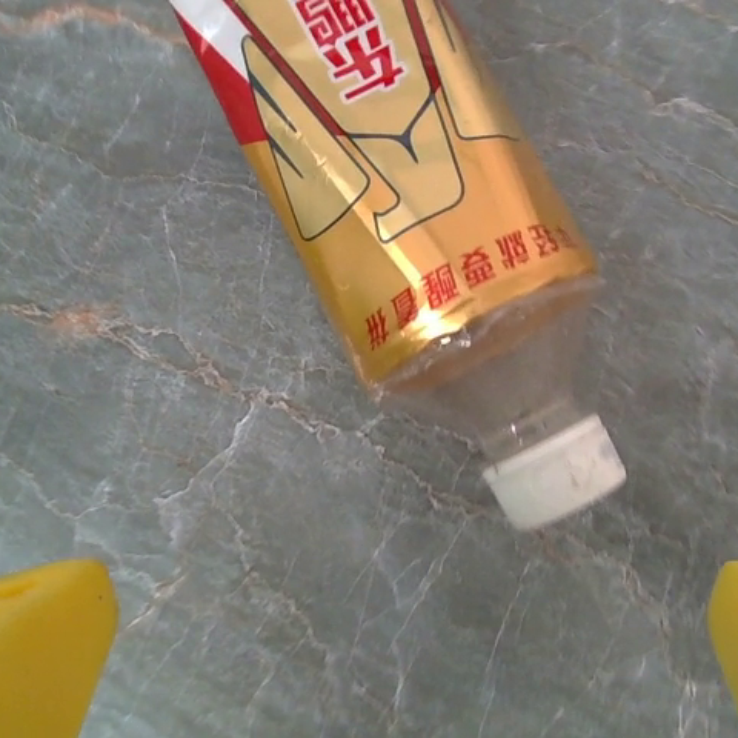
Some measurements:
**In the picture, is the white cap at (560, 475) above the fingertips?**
yes

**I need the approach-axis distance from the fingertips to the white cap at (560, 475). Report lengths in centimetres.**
3.7

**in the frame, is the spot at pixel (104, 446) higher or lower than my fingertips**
higher

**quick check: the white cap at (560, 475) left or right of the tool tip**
right

